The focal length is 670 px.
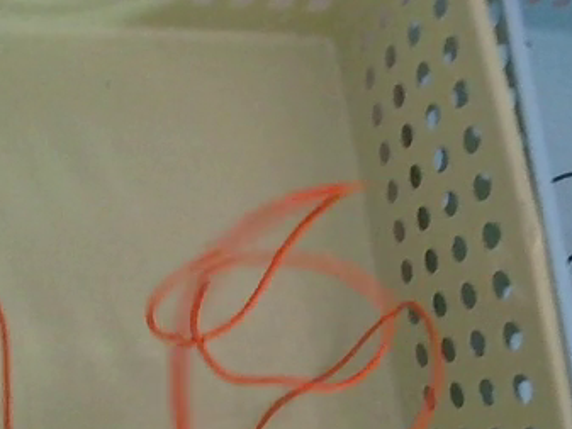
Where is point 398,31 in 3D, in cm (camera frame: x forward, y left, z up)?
(23.4, -3.9, 6.2)

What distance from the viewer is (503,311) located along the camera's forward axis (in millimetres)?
188

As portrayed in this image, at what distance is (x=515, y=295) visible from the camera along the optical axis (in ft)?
0.602

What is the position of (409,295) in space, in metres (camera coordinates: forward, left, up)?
(0.232, -0.044, -0.029)

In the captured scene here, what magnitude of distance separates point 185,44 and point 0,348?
12.7cm

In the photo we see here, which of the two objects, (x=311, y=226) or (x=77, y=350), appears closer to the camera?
(x=77, y=350)

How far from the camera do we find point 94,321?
216mm

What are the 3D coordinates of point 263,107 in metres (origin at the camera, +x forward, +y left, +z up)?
(0.257, 0.008, 0.040)

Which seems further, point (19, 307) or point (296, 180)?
point (296, 180)

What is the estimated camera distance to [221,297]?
23.1 centimetres

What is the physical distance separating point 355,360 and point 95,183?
0.110m

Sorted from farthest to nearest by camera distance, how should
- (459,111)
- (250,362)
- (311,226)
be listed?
(311,226) > (250,362) > (459,111)

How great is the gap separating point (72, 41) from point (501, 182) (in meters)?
0.155

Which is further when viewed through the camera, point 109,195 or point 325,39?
point 325,39

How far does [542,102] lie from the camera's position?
300 millimetres

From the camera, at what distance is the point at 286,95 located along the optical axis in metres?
0.261

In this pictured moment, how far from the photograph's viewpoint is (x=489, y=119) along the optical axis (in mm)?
194

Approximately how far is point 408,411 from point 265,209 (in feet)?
0.292

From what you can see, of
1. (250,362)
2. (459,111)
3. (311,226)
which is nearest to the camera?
(459,111)

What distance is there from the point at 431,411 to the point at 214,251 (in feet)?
0.305

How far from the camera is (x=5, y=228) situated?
217mm

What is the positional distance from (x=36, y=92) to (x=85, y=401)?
10.6 centimetres

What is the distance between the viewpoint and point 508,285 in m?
0.190
